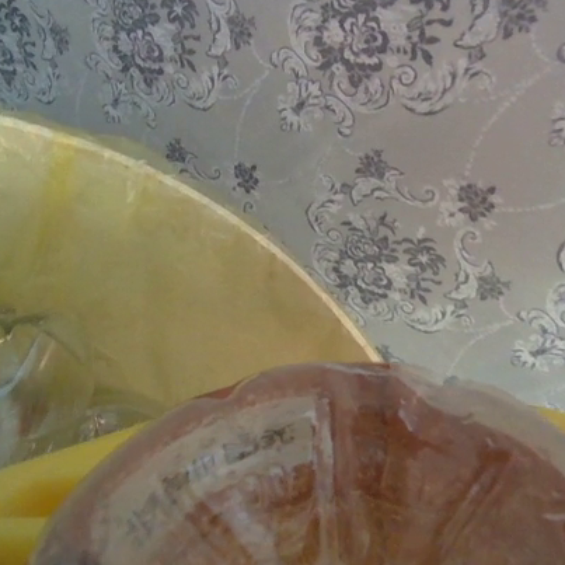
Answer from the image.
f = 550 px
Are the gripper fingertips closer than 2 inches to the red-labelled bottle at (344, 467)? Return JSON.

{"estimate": true}

